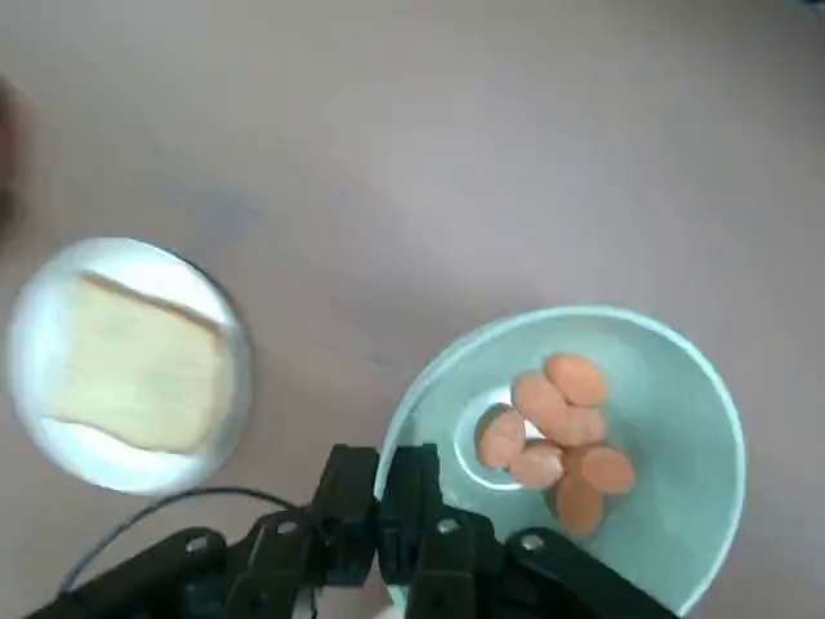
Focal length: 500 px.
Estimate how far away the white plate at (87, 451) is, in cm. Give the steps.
Actual span ~ 19.2 cm
Opposite edges: (129, 239), (129, 491)
Span in the image = 491 - 239 = 252 px
Distance = focal length * actual span / span in the image = 500 * 19.2 / 252 = 38.1 cm
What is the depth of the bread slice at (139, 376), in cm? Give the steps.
Actual span ~ 10.9 cm
Opposite edges: (118, 437), (165, 302)
Span in the image = sqrt((165 - 118)**2 + (437 - 302)**2) = 143 px
Distance = focal length * actual span / span in the image = 500 * 10.9 / 143 = 38.1 cm
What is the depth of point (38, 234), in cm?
40.7
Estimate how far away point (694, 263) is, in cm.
29.9
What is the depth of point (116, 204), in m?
0.389
